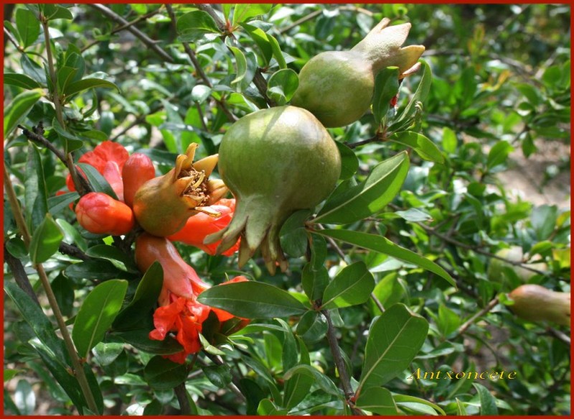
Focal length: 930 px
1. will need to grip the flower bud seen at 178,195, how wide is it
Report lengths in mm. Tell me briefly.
21 mm, roughly.
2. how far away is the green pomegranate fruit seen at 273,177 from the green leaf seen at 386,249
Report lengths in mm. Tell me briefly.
~67 mm
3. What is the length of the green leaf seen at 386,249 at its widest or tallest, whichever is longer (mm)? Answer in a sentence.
It's 62 mm long.
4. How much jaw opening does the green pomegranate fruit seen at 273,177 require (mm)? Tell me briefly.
Something like 44 mm.
